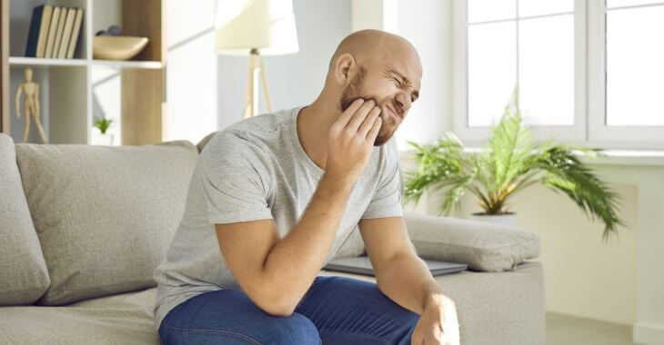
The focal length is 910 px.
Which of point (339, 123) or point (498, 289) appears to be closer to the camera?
point (339, 123)

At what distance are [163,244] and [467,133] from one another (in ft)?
8.82

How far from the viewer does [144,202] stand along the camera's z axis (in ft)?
7.67

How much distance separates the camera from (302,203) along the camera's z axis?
185cm

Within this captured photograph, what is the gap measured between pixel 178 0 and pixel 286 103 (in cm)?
77

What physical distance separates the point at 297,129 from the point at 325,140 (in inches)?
2.5

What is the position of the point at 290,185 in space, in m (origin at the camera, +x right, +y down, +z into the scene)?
(-0.08, 0.03, 1.82)

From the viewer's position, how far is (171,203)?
240 cm

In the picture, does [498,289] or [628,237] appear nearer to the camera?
[498,289]

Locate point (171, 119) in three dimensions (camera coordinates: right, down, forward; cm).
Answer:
(-71, -24, 402)

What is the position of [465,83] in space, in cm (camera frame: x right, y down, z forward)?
(70, -47, 475)

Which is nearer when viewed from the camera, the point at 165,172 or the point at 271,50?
the point at 165,172

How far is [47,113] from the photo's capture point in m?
3.80

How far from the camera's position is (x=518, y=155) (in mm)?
3893

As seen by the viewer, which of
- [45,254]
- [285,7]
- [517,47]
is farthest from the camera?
[517,47]

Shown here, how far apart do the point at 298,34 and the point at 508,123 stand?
1.18 meters

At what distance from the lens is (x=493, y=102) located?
15.2 feet

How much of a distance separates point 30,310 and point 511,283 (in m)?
1.34

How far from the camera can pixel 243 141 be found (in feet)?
5.77

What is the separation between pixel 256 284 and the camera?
1.59 metres

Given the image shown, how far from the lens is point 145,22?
387 centimetres

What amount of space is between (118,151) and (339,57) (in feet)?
2.86

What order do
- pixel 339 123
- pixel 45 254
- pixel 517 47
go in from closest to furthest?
pixel 339 123 → pixel 45 254 → pixel 517 47
